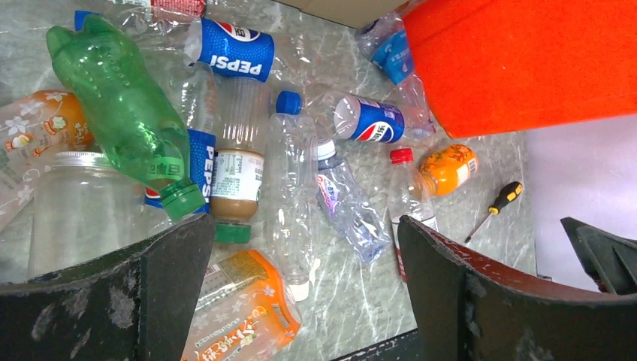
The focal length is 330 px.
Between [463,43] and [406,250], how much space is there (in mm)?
416

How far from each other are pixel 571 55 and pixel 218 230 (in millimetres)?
443

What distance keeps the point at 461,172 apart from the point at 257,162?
13.06 inches

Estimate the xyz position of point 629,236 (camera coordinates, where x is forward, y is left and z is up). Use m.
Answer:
(0.647, -0.630, -0.109)

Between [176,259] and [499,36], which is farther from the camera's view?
[499,36]

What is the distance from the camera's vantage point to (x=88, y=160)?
0.813 ft

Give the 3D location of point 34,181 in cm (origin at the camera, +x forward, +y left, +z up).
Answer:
(24.6, 21.7, 0.1)

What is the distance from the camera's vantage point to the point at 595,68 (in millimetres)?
369

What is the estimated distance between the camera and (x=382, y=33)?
456 millimetres

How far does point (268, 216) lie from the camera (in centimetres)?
37.1

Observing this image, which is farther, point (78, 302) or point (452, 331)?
point (452, 331)

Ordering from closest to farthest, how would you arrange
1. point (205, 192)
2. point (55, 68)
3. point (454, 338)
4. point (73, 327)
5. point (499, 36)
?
point (73, 327) → point (454, 338) → point (55, 68) → point (205, 192) → point (499, 36)

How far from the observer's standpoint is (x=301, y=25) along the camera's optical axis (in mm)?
431

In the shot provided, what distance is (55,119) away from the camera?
23.5 centimetres

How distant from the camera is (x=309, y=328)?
408mm

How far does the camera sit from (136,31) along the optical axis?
28.1cm

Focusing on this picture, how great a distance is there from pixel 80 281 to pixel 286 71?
318 mm

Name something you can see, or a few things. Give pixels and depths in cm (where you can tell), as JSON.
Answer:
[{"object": "yellow-handled screwdriver", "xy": [496, 209], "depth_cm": 63.2}, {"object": "green bottle", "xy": [120, 105], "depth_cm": 22.6}, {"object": "clear bottle", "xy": [289, 188]}, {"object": "crushed orange-wrapped bottle", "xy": [240, 309], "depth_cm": 29.6}]
